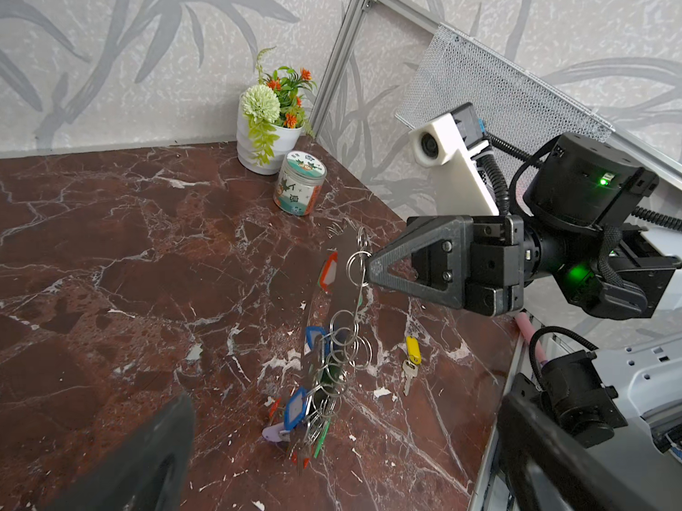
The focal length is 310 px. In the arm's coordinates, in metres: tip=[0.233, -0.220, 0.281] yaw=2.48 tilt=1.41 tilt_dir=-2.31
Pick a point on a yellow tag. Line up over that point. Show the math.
Yellow tag: pixel (414, 350)
Spot straight below the gripper: below the picture
Offset right in the picture ≈ 0.244 m
Offset up in the picture ≈ 0.250 m
Picture right, in the arm's axes = (cos(yaw), sin(yaw)) = (cos(2.48), sin(2.48)) = (-0.789, 0.614)
Picture up, in the arm's axes = (-sin(yaw), cos(yaw)) = (-0.614, -0.789)
Move = offset right * picture right + offset up * picture up = 0.244 * (-0.789, 0.614) + 0.250 * (-0.614, -0.789) = (-0.346, -0.047) m
Target = tip + move = (0.233, -0.220) + (-0.346, -0.047) = (-0.113, -0.267) m
Length of the move = sqrt((-0.346)^2 + (-0.047)^2) = 0.349 m
Lined up already (within 0.02 m)? 0.349 >= 0.02, so no
